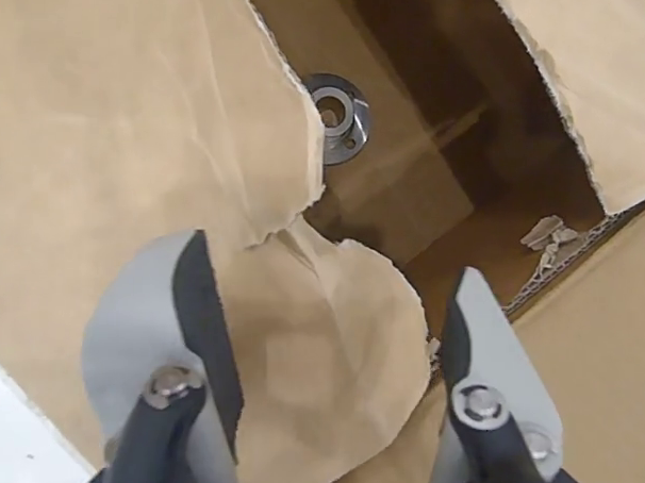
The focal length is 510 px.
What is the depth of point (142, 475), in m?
0.074
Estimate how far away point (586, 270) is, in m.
0.180
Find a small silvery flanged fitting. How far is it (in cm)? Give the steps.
Position in the image: (341, 114)
Edge pixels: (331, 74), (352, 159)
Apparent span = √((352 - 331)² + (159 - 74)²) = 88 px
Real span ≈ 5.2 cm
Depth = focal length · real span / apparent span = 510 · 5.2 / 88 = 30.1 cm
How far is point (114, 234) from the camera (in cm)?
13.8
